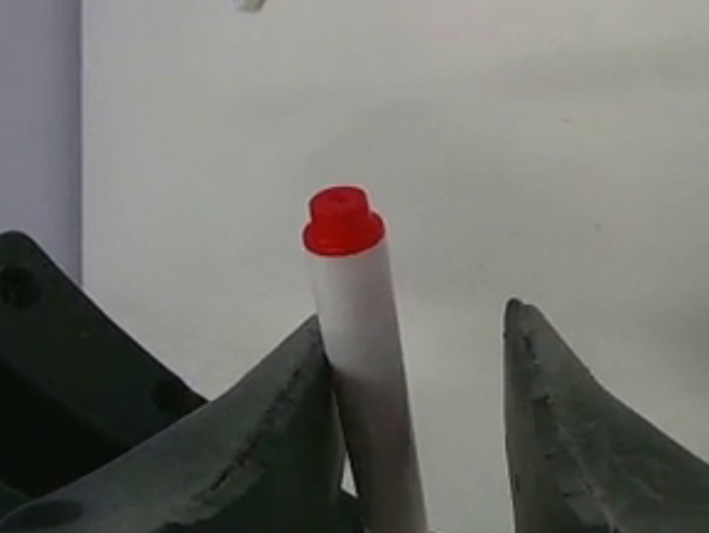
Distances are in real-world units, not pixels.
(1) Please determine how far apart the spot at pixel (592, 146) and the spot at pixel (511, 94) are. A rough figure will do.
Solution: approximately 4 centimeters
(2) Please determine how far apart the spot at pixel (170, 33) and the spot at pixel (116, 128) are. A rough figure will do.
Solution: approximately 10 centimeters
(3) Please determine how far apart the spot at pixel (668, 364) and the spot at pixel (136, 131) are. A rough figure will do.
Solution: approximately 43 centimeters
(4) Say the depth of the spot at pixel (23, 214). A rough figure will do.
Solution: approximately 72 centimeters
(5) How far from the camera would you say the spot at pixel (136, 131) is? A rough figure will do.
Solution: approximately 62 centimeters
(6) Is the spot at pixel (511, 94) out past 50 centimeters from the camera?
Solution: no
